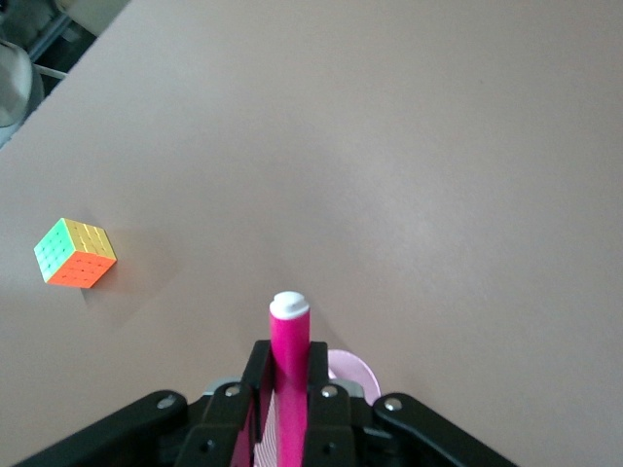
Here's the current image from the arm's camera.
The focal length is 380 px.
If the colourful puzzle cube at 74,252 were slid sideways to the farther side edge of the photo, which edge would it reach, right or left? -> Right
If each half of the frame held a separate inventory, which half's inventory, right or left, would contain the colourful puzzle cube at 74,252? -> Left
